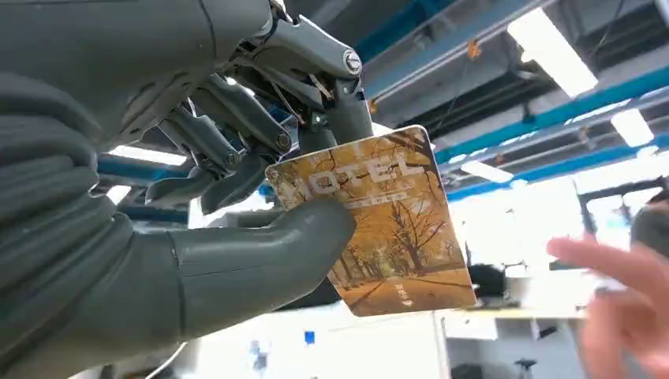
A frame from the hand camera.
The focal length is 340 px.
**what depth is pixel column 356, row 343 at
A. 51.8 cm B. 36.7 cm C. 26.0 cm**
B

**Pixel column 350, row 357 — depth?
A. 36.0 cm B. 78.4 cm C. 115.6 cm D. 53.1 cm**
A

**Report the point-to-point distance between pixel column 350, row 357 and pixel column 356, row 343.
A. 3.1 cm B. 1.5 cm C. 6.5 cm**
B

